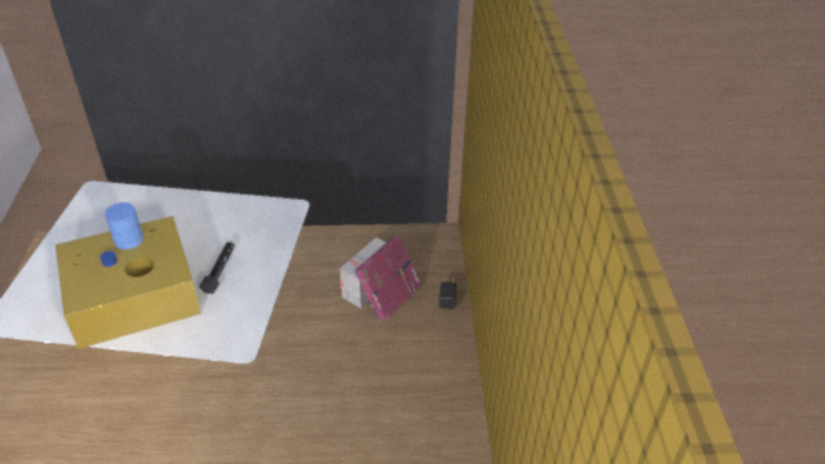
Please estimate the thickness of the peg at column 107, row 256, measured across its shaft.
0.9 inches.
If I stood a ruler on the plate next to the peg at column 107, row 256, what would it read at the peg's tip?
0.4 inches.
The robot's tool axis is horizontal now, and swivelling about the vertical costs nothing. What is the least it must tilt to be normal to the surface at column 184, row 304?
0°.
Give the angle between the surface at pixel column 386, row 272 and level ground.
61°.
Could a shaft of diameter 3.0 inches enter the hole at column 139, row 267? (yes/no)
No.
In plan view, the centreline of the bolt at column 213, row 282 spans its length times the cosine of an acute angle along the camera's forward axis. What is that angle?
9°.
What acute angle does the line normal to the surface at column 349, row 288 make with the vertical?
90°.
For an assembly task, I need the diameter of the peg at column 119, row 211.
1.7 inches.
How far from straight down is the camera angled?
48°.
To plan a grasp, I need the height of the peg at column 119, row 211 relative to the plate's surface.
2.2 inches.
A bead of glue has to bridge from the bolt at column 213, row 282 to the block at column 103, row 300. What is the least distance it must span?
0.3 inches.
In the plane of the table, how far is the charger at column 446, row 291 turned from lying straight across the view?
85°.
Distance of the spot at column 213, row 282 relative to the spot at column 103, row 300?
6.4 inches.
